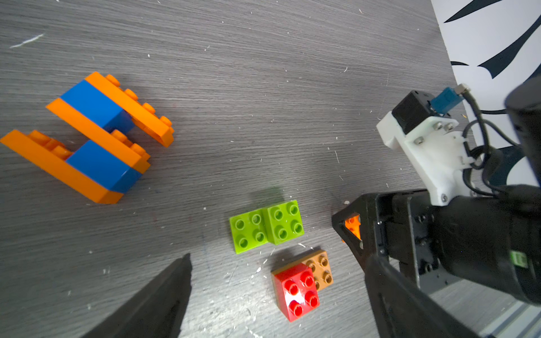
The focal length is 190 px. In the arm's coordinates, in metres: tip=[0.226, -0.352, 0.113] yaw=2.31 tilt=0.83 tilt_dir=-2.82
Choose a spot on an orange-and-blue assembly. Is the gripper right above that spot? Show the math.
Orange-and-blue assembly: pixel (93, 137)
Spot straight below the gripper: (235, 247)
Error right in the picture ≈ -0.109 m
Error up in the picture ≈ 0.076 m
Picture right, in the arm's axes = (cos(yaw), sin(yaw)) = (cos(2.31), sin(2.31)) = (-0.674, 0.739)
Picture up, in the arm's axes = (-sin(yaw), cos(yaw)) = (-0.739, -0.674)
Move = error right * picture right + error up * picture up = -0.109 * (-0.674, 0.739) + 0.076 * (-0.739, -0.674) = (0.017, -0.132) m
Target = tip + move = (0.226, -0.352) + (0.017, -0.132) = (0.243, -0.484) m
Distance to move = sqrt(0.017^2 + (-0.132)^2) = 0.133 m
Lined up (within 0.02 m)? 0.133 >= 0.02, so no
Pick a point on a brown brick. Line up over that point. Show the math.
Brown brick: pixel (320, 269)
Spot straight below the gripper: (235, 247)
Error right in the picture ≈ 0.090 m
Error up in the picture ≈ -0.025 m
Picture right, in the arm's axes = (cos(yaw), sin(yaw)) = (cos(2.31), sin(2.31)) = (-0.674, 0.739)
Picture up, in the arm's axes = (-sin(yaw), cos(yaw)) = (-0.739, -0.674)
Move = error right * picture right + error up * picture up = 0.090 * (-0.674, 0.739) + (-0.025) * (-0.739, -0.674) = (-0.042, 0.083) m
Target = tip + move = (0.226, -0.352) + (-0.042, 0.083) = (0.184, -0.269) m
Distance to move = sqrt((-0.042)^2 + 0.083^2) = 0.093 m
Lined up to begin with (within 0.02 m)? 0.093 >= 0.02, so no
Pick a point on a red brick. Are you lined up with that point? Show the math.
Red brick: pixel (295, 289)
Spot straight below the gripper: (235, 247)
Error right in the picture ≈ 0.051 m
Error up in the picture ≈ -0.033 m
Picture right, in the arm's axes = (cos(yaw), sin(yaw)) = (cos(2.31), sin(2.31)) = (-0.674, 0.739)
Picture up, in the arm's axes = (-sin(yaw), cos(yaw)) = (-0.739, -0.674)
Move = error right * picture right + error up * picture up = 0.051 * (-0.674, 0.739) + (-0.033) * (-0.739, -0.674) = (-0.010, 0.060) m
Target = tip + move = (0.226, -0.352) + (-0.010, 0.060) = (0.216, -0.292) m
Distance to move = sqrt((-0.010)^2 + 0.060^2) = 0.061 m
Lined up (within 0.02 m)? 0.061 >= 0.02, so no
